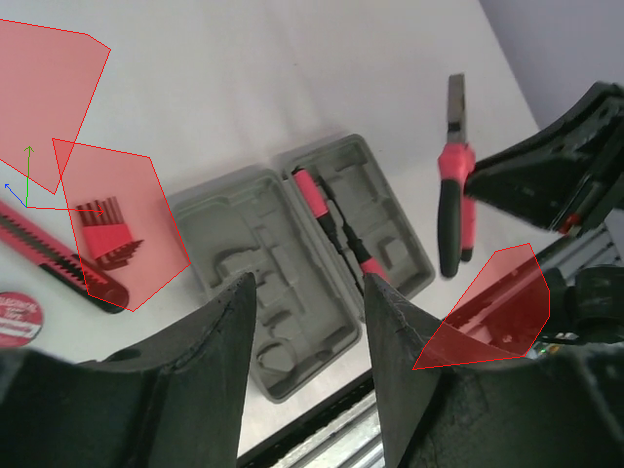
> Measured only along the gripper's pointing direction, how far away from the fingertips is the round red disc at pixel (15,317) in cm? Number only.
5
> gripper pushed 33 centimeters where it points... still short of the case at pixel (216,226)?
Nope.
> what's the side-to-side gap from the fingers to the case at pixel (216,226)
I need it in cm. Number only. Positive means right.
-9
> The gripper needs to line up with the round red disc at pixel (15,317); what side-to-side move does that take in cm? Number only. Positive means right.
-22
